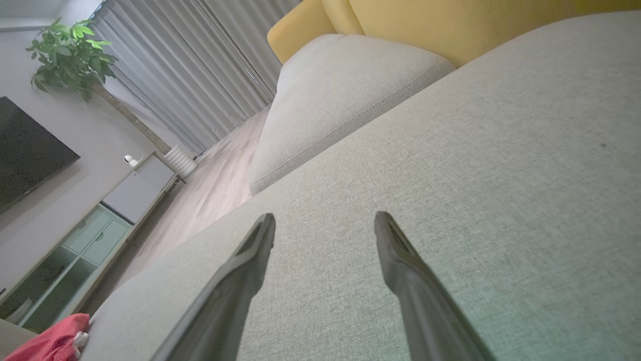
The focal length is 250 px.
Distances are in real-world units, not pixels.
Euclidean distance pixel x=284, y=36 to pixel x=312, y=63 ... 62.1 inches
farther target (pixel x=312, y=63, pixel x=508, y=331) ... pixel x=312, y=63
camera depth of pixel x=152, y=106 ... 133.5 inches
